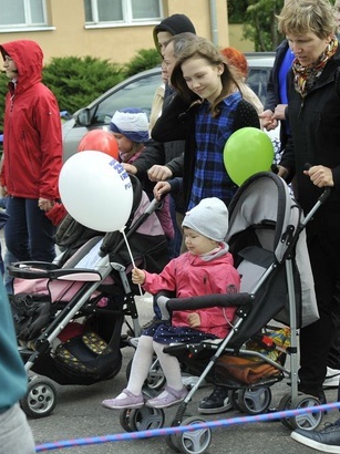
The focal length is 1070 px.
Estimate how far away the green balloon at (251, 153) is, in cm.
539.5
